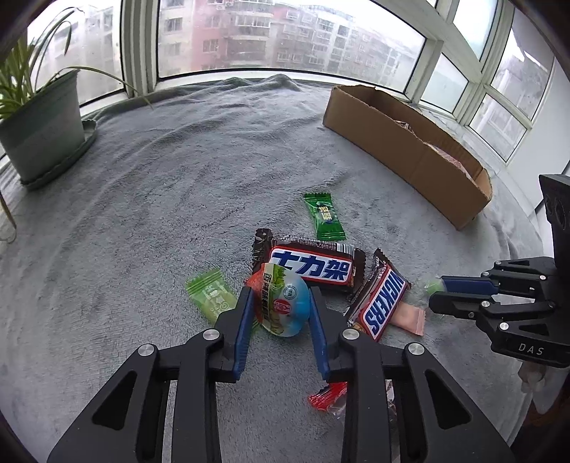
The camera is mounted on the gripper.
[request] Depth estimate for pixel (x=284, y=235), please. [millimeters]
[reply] 162mm.
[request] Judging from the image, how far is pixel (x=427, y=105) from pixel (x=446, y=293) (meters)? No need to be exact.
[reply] 1.01m.
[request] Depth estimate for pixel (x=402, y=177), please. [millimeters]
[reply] 245mm.
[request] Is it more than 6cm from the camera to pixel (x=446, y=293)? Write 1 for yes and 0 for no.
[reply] 1
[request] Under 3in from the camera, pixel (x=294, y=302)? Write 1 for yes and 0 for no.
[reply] 0
